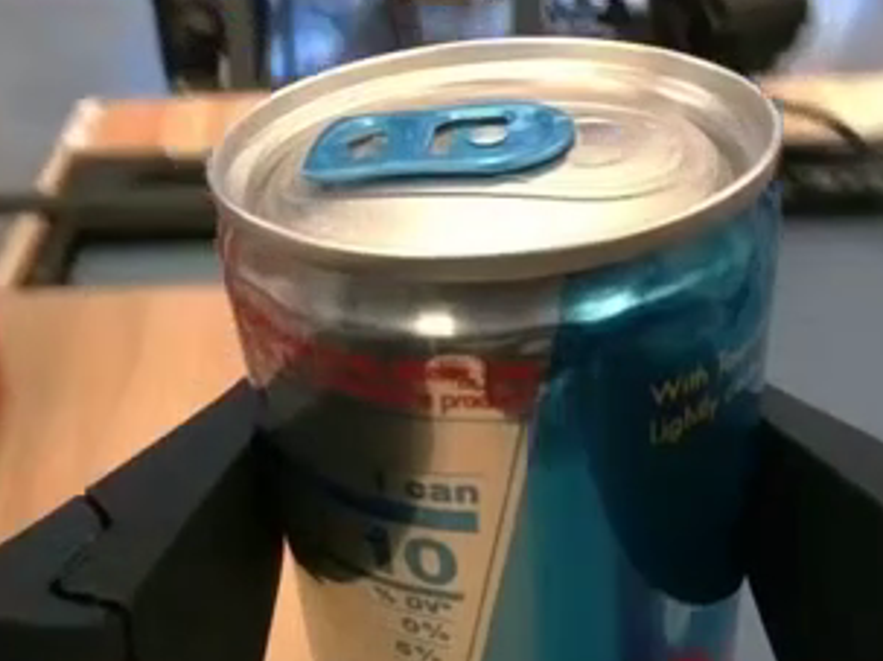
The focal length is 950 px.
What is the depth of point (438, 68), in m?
0.103
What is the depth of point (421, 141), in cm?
8.7
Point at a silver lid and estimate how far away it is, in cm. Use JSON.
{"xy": [654, 164], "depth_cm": 8.2}
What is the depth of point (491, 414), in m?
0.073
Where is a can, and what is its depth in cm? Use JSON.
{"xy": [499, 202], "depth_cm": 7.7}
